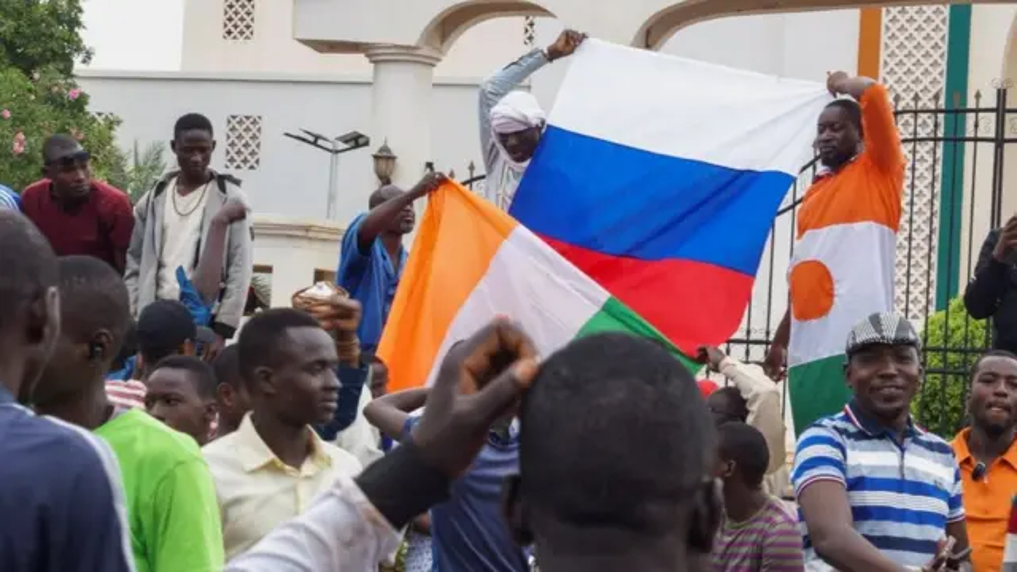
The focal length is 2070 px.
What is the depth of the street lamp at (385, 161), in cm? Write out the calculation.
Edges: (383, 142), (389, 184)
Real span ~ 25.6 cm
Apparent span = sqrt((389 - 383)**2 + (184 - 142)**2) = 42 px
Depth = focal length * real span / apparent span = 2070 * 25.6 / 42 = 1261.7 cm
